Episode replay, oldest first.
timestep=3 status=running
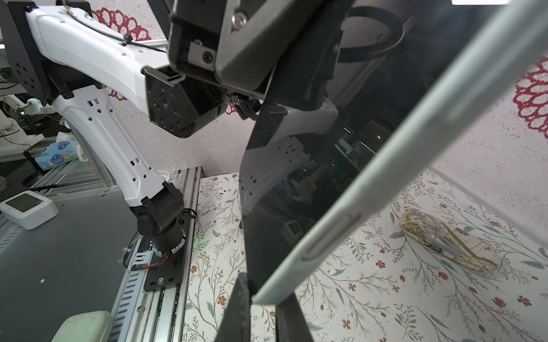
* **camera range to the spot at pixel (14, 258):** 47.7 centimeters
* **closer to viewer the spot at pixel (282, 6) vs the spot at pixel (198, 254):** the spot at pixel (282, 6)
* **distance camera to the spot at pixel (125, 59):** 22.4 centimeters
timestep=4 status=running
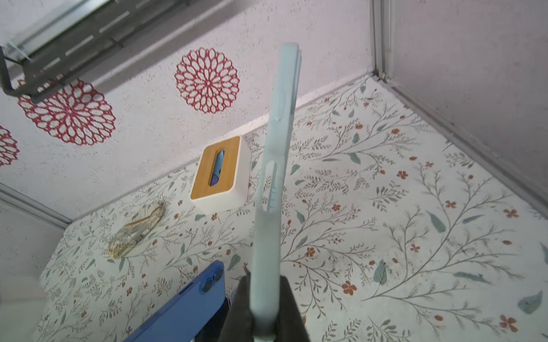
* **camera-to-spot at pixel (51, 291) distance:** 56.4 centimeters
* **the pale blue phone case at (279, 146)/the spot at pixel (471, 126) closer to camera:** the pale blue phone case at (279, 146)
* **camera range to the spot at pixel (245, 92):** 61.5 centimeters
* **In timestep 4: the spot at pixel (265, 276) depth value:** 7.4 centimeters
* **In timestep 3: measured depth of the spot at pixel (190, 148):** 70.8 centimeters
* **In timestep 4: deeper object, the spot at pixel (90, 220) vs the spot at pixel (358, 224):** the spot at pixel (90, 220)
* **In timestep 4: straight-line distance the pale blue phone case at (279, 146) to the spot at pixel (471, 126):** 51.4 centimeters
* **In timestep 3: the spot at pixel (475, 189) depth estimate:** 59.7 centimeters
